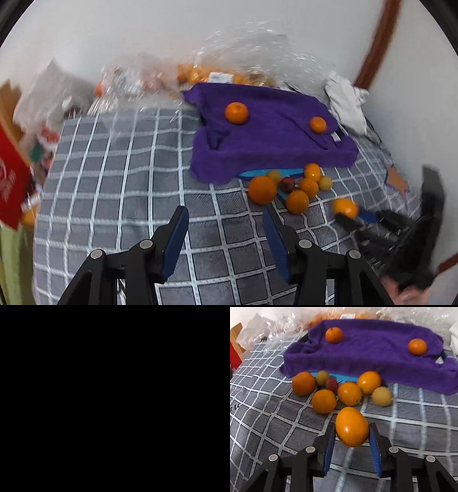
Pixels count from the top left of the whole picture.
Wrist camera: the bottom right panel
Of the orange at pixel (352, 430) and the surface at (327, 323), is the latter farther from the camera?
Yes

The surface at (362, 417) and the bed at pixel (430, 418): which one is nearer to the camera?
surface at (362, 417)

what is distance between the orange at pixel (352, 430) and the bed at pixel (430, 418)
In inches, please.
5

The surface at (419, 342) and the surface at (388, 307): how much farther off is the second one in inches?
5

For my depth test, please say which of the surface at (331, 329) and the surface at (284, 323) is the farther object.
surface at (284, 323)

